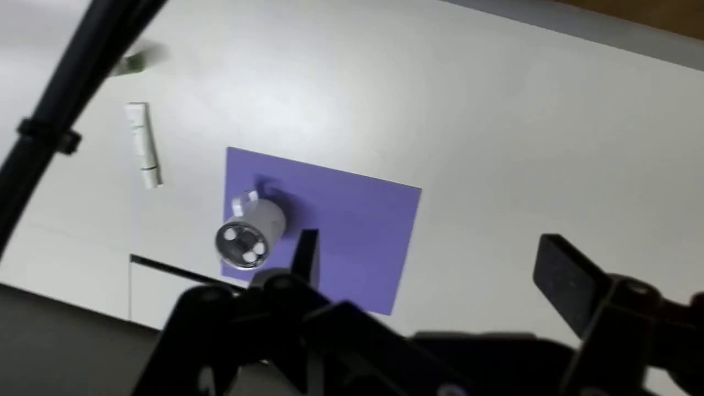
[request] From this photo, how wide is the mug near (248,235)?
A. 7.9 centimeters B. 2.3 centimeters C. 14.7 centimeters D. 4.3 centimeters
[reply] A. 7.9 centimeters
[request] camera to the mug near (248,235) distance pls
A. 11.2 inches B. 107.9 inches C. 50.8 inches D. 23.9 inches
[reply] D. 23.9 inches
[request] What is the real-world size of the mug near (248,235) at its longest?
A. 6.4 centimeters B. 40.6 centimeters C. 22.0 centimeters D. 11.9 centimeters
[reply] D. 11.9 centimeters
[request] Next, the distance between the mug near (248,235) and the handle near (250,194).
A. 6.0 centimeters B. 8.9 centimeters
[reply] B. 8.9 centimeters
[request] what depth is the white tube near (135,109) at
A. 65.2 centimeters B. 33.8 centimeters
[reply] A. 65.2 centimeters
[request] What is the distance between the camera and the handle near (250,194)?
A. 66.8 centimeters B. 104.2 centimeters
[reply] A. 66.8 centimeters
